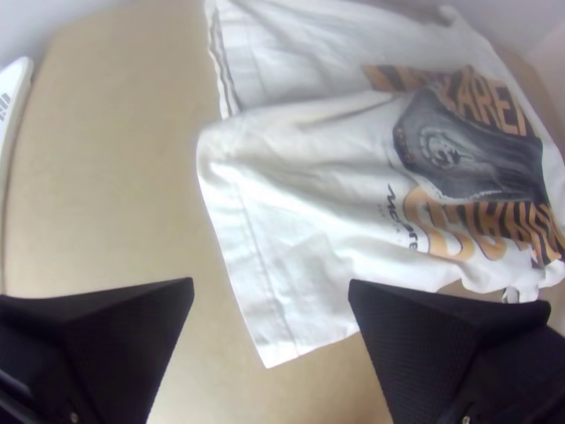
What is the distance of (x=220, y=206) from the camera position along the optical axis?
8.76 inches

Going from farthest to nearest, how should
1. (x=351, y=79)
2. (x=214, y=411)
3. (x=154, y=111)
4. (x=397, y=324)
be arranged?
(x=351, y=79) → (x=154, y=111) → (x=214, y=411) → (x=397, y=324)

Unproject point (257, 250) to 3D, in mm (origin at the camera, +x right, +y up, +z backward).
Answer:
(-20, -32, -218)

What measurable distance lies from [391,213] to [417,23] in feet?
1.113

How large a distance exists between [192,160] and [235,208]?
6.2cm

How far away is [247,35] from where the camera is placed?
26.2 cm

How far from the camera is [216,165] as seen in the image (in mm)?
220

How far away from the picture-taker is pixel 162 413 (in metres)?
0.176

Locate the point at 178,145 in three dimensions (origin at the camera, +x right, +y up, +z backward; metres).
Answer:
(-0.097, 0.063, -0.235)

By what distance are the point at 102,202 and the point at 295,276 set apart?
0.188 meters

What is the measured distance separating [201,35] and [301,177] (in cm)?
22.4

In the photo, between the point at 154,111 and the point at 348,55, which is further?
the point at 348,55

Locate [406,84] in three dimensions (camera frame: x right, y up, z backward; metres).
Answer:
(0.161, 0.164, -0.296)

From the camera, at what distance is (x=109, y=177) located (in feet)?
0.717

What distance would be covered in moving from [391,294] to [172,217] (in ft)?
0.631

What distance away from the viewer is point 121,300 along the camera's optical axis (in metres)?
0.059

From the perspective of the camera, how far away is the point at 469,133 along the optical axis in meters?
0.298

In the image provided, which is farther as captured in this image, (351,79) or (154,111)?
(351,79)

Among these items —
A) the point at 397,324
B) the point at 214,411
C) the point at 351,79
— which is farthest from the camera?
the point at 351,79

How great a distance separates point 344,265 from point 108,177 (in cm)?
23.0

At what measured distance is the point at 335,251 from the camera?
0.222 m

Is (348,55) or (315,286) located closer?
(315,286)

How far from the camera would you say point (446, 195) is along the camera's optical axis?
9.77 inches
